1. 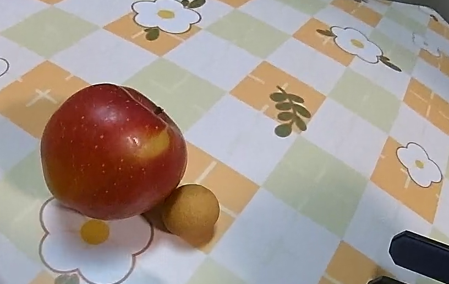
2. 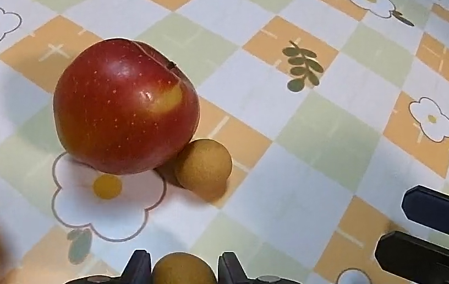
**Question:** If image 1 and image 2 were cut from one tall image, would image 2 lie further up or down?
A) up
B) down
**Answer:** B)

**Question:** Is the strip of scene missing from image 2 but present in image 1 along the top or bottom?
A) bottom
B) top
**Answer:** B)

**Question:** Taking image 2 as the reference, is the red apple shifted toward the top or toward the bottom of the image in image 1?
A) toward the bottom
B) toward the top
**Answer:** A)

